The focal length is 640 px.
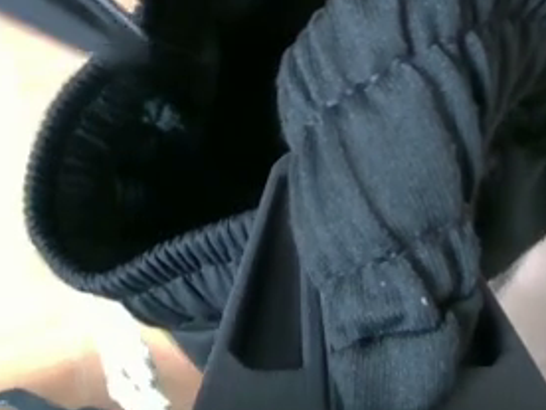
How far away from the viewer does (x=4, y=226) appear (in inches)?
54.42

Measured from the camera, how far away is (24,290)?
4.285 feet

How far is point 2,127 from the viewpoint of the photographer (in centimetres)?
152.1

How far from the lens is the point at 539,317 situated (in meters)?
1.142

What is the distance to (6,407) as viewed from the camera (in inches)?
37.86

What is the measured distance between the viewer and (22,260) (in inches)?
52.57
